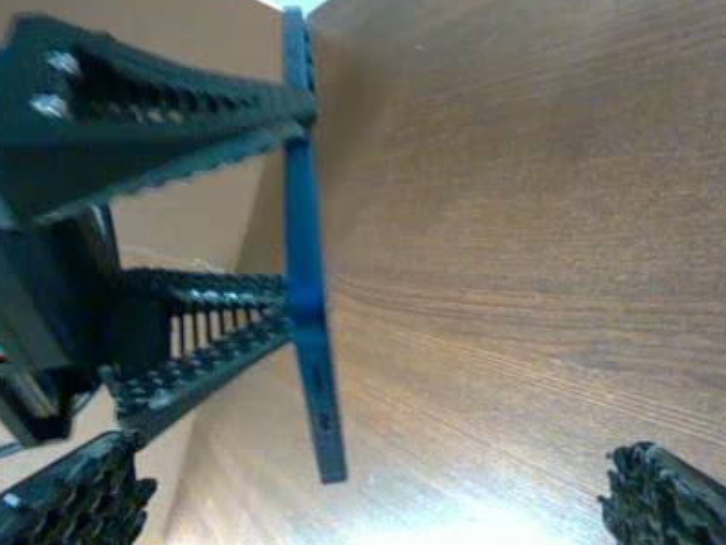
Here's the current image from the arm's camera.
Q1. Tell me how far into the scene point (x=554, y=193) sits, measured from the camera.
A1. around 14.6 in

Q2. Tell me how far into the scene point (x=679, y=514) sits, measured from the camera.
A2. around 3.0 in

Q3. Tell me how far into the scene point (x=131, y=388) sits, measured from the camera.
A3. around 7.6 in

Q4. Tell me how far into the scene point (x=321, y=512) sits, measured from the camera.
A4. around 20.2 in

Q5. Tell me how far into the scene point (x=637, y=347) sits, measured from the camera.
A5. around 11.6 in

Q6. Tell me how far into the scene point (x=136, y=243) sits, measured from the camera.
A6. around 32.6 in

